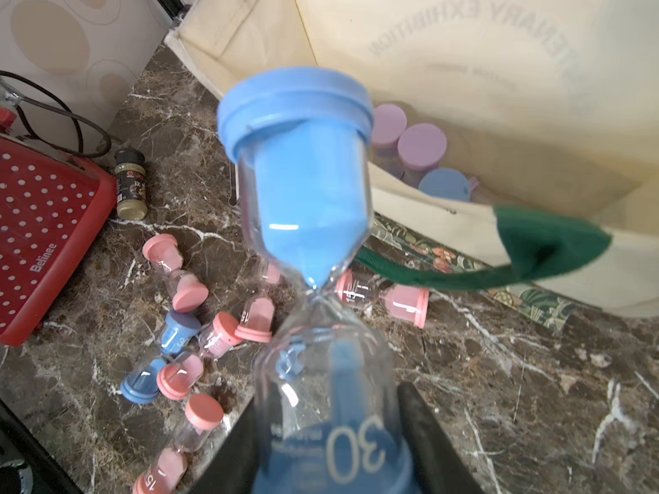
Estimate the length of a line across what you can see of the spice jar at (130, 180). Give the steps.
True size ≈ 11.3 cm
Opposite edges: (129, 147), (132, 220)
Apparent size = √((132 − 129)² + (220 − 147)²) = 73 px
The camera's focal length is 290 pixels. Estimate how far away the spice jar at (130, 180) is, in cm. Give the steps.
Depth = focal length × true size ÷ apparent size = 290 × 11.3 ÷ 73 = 44.9 cm
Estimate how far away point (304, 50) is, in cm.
28.7
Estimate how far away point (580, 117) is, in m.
0.22
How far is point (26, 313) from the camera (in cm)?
41.9
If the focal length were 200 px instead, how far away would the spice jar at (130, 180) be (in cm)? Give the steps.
Depth = focal length × true size ÷ apparent size = 200 × 11.3 ÷ 73 = 31.0 cm
